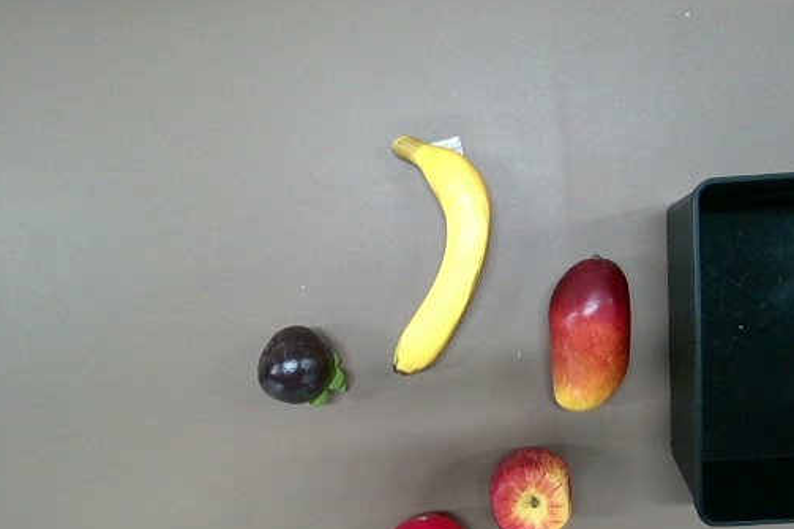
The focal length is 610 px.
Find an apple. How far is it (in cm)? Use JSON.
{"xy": [529, 482], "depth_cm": 47.2}
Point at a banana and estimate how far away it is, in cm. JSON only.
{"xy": [455, 182], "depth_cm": 46.8}
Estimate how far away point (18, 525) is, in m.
0.565
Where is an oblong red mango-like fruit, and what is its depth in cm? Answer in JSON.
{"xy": [589, 307], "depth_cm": 45.4}
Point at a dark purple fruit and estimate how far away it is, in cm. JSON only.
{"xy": [297, 363], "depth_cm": 47.0}
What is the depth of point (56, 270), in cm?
52.7
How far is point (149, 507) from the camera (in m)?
0.556
